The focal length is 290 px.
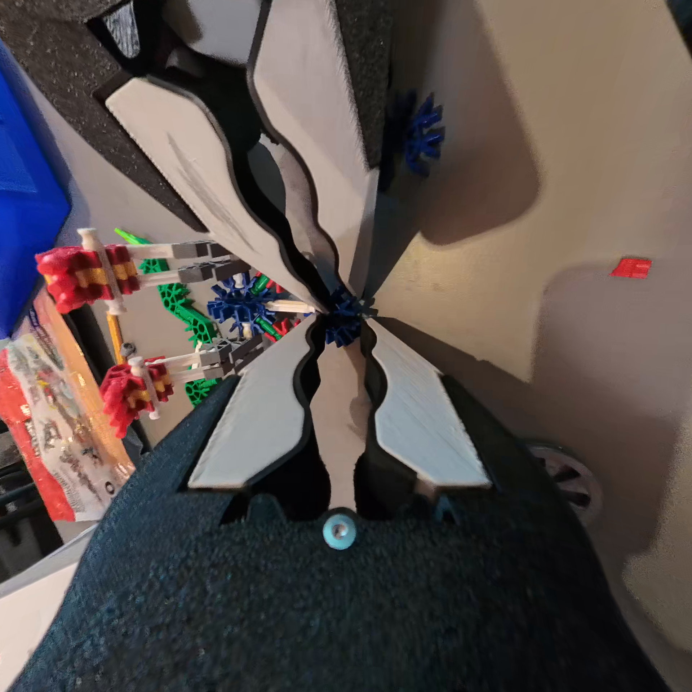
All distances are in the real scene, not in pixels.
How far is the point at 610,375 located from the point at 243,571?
14.0 cm

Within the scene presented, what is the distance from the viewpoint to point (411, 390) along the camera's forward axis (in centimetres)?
8.7

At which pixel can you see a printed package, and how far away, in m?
(56, 412), 0.337 m

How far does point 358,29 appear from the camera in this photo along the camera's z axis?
6.7 centimetres

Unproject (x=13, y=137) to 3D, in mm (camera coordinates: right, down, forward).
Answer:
(-257, -161, 224)

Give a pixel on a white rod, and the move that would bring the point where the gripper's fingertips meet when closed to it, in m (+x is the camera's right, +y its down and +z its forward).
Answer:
[290, 307], offset (-0.030, -0.005, 0.002)

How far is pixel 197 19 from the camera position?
16.0 cm

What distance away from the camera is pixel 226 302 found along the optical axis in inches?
6.09

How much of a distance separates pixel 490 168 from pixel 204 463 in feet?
0.467

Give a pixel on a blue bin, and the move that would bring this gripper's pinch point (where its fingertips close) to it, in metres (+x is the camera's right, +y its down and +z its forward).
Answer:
(22, 187), offset (-0.234, -0.099, 0.058)

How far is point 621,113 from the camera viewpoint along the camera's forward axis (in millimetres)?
98

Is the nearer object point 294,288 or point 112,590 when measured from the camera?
point 112,590

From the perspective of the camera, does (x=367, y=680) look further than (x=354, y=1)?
No

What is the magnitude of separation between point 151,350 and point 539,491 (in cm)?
27.6

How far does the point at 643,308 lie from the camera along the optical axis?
105mm

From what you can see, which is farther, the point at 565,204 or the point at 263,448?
the point at 565,204

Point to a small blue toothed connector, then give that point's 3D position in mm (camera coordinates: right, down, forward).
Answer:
[344,316], at (-1, -15, 144)

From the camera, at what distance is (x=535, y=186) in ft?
0.366

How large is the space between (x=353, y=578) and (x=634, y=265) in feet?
0.433

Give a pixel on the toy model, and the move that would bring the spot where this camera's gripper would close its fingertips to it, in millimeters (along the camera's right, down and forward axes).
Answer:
(173, 296), offset (-122, -19, 53)

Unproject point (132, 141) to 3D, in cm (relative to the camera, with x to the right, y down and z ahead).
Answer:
(-6.3, -6.0, 8.6)

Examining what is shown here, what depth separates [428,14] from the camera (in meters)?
0.115
